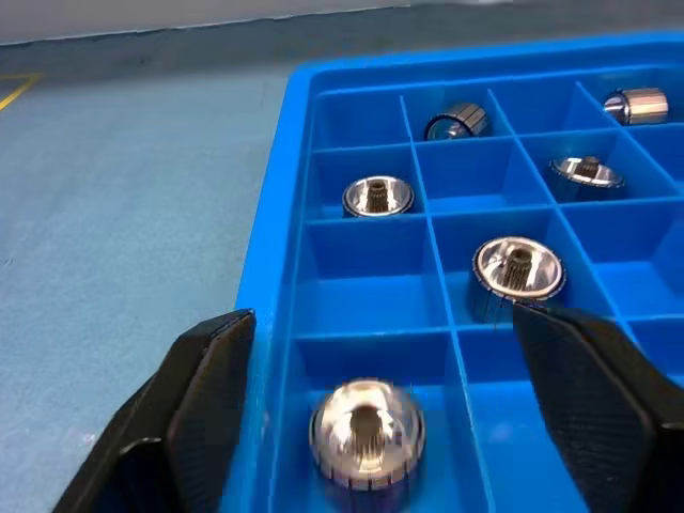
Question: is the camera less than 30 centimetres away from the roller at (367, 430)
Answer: Yes

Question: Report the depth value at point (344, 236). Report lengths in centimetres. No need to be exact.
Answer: Its depth is about 18 centimetres.

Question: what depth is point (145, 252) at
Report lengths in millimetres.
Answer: Looks like 223 millimetres.

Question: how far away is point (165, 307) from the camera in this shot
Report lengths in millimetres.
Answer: 196 millimetres, roughly.

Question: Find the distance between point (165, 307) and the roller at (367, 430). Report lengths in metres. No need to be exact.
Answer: Close to 0.12 metres.

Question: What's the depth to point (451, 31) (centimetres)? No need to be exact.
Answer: Maybe 41 centimetres.

